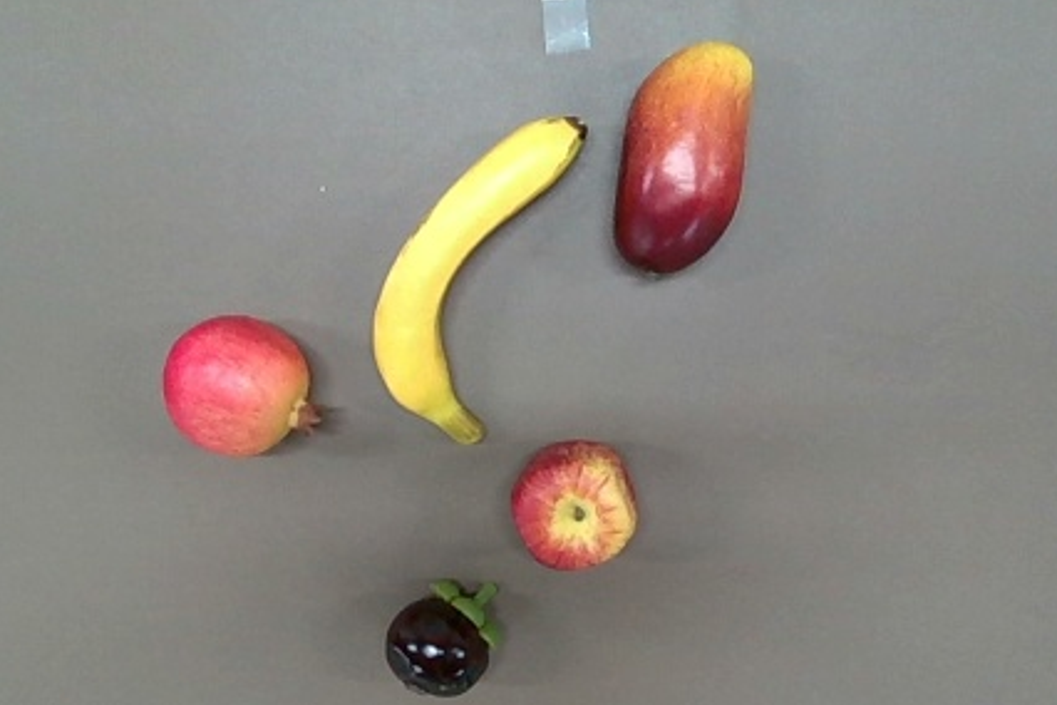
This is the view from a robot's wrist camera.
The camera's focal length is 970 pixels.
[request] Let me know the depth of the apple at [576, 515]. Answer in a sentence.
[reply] Judging by eye, the apple at [576, 515] is 518 millimetres from the camera.
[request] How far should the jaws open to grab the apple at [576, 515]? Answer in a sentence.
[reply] The real width of the apple at [576, 515] is roughly 65 millimetres.
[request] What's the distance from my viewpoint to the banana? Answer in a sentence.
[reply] The banana appears at a camera distance of 505 millimetres.
